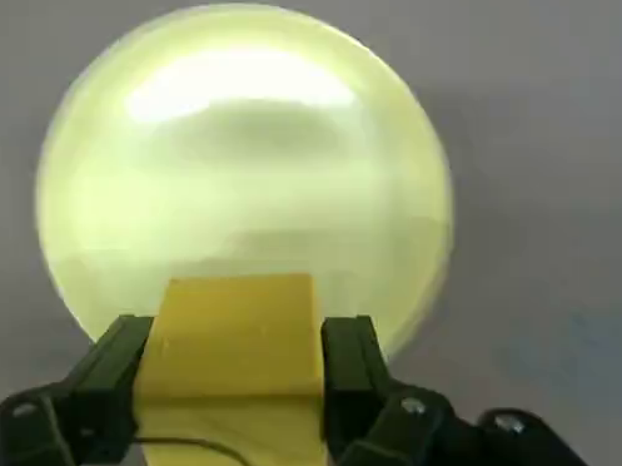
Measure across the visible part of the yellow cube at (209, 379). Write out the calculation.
Real size ≈ 4.4 cm
Edges: (135, 383), (322, 374)
Size in the image = √((322 − 135)² + (383 − 374)²) = 187 px
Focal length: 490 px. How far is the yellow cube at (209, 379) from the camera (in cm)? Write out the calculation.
Depth = focal length × real size ÷ size in the image = 490 × 4.4 ÷ 187 = 11.5 cm
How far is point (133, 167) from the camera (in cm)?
23.1
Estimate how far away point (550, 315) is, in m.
0.247
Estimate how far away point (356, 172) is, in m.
0.231
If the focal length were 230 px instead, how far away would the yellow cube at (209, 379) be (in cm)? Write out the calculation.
Depth = focal length × real size ÷ size in the image = 230 × 4.4 ÷ 187 = 5.4 cm
